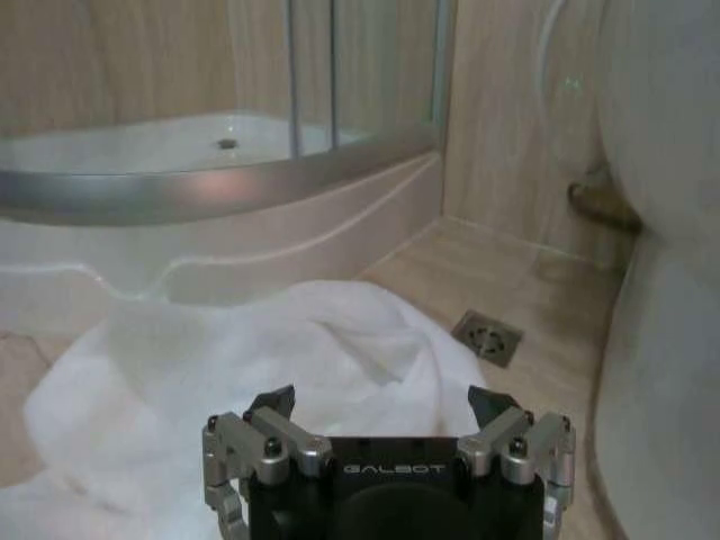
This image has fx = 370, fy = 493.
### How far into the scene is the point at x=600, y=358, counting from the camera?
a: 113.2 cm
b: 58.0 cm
b: 58.0 cm

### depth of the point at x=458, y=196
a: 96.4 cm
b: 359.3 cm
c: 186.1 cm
a: 96.4 cm

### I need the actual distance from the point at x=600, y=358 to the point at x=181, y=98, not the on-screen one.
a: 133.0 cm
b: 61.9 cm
a: 133.0 cm

